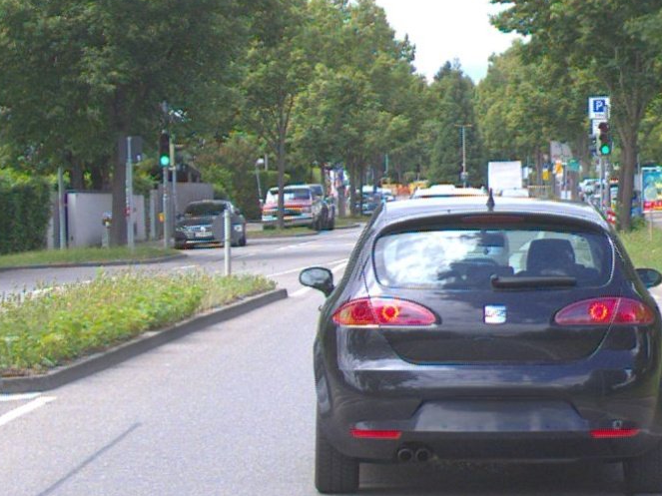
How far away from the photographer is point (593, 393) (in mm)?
15504

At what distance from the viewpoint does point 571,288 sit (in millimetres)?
15737

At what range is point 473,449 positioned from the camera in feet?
50.6

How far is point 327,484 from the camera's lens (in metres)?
17.1

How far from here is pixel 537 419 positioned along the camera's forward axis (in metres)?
15.4

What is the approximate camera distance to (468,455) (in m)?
15.4

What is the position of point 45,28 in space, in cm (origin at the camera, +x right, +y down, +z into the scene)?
(-657, -502, 7909)

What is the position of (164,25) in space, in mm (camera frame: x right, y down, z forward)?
(-3780, -5027, 77993)

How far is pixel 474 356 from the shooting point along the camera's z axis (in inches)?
610

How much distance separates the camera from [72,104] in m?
79.6

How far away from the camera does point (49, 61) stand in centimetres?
7904

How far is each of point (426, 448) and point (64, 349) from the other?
399 inches

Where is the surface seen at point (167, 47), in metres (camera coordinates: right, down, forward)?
(-3.78, -4.60, 79.04)
